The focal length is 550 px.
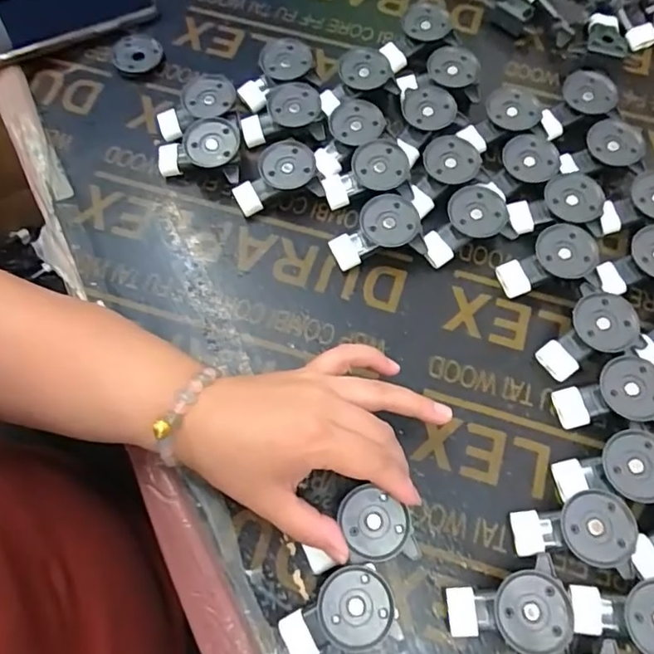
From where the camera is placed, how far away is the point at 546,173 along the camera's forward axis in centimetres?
42.9

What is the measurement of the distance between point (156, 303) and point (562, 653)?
339 mm

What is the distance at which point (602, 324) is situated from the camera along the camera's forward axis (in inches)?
14.80

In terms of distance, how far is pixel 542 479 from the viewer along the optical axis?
363 mm

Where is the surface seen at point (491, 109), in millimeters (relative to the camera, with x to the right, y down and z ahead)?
(133, -175, 442)

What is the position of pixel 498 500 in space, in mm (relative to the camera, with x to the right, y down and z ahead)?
(111, 113, 357)

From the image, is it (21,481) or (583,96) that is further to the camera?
(583,96)

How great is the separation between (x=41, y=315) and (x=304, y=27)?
34.9cm

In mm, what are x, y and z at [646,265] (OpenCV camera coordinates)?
(230, -44, 395)

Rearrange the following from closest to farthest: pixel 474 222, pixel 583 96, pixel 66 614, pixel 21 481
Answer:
pixel 66 614 → pixel 21 481 → pixel 474 222 → pixel 583 96

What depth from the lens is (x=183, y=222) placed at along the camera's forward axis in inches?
16.92

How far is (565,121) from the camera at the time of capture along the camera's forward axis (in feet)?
1.50

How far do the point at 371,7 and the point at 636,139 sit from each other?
10.55 inches

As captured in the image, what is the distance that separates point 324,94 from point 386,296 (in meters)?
0.18

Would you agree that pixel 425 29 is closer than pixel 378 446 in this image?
No

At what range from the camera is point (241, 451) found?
0.30 meters

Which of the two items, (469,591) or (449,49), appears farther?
(449,49)

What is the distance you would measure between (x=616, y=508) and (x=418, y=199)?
250 millimetres

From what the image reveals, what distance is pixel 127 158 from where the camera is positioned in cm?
45.0

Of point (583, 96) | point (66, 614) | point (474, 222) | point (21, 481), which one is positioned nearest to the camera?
point (66, 614)

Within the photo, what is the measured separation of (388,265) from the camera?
1.380 ft

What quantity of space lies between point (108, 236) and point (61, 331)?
0.375 feet

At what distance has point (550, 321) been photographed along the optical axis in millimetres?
405
